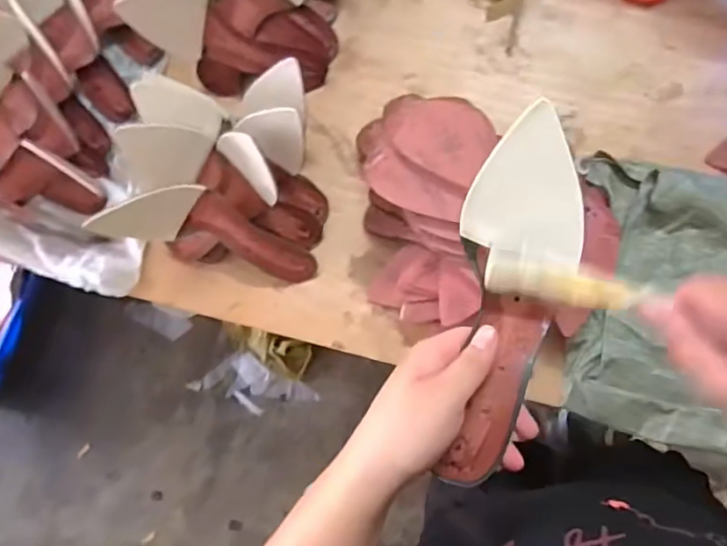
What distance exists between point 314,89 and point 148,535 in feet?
3.687

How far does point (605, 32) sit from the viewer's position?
0.679 meters

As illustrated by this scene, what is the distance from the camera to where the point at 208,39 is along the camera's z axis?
695 millimetres

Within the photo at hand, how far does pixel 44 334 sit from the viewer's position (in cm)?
149.7

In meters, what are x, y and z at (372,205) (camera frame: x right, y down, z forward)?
(0.013, -0.079, 0.684)

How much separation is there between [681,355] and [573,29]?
20.12 inches

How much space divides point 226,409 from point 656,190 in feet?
3.562

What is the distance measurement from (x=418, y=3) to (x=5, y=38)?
0.487m

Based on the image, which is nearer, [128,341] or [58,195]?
[58,195]

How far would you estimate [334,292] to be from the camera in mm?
683

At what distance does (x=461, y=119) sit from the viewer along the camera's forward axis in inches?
21.92

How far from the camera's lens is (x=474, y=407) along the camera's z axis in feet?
1.200

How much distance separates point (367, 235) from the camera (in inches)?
27.06

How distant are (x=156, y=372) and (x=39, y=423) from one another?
1.078 ft

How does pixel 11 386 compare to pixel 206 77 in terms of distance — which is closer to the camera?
pixel 206 77

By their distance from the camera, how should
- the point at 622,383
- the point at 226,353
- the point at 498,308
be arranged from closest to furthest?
1. the point at 498,308
2. the point at 622,383
3. the point at 226,353

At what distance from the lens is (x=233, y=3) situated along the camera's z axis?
0.680m

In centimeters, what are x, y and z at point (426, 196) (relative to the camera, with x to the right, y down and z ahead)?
(6.1, -7.3, 55.2)

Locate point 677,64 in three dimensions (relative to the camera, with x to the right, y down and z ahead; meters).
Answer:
(0.366, -0.243, 0.649)

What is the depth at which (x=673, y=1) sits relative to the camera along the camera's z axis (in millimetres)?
669

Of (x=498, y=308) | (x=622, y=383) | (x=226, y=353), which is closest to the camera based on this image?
(x=498, y=308)

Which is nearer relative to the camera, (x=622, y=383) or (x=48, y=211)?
(x=622, y=383)

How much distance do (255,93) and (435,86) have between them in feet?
0.704
